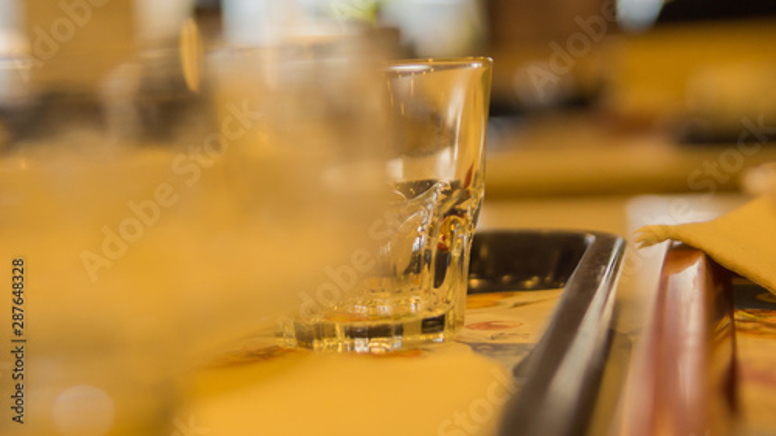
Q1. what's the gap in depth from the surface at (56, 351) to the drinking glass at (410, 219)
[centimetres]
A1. 9.9 cm

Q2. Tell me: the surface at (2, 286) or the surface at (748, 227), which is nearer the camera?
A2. the surface at (2, 286)

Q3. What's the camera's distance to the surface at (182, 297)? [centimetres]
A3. 28.5 cm

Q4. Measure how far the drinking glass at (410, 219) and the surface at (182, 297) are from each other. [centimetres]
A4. 11.4 cm

